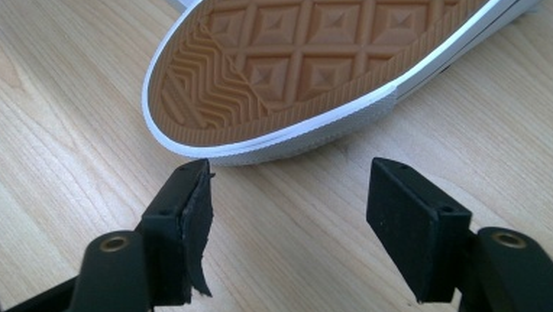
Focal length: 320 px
By my estimate, the point at column 280, row 211 is 16.0 centimeters from the camera.
The point at column 81, row 210 has a depth from the camera of 15.6 centimeters.
Of the point at column 206, row 85 and the point at column 552, row 182, the one in front from the camera's view is the point at column 206, row 85.
The point at column 139, row 260 sits 6.0 centimeters from the camera.
A string stretched from the point at column 206, row 85 to the point at column 280, row 211 would measure 7.2 centimeters.
Taking depth into account, the point at column 225, row 161 and the point at column 22, row 276 are 11.8 centimeters apart.
